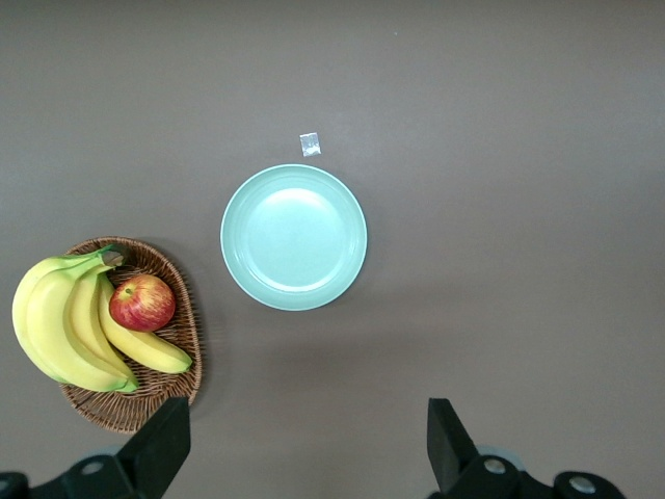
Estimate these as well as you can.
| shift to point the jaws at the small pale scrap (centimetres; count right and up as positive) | (-2.6, 18.4) |
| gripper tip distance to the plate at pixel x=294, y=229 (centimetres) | 41.0 |
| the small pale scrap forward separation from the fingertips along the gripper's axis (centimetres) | 40.7 |
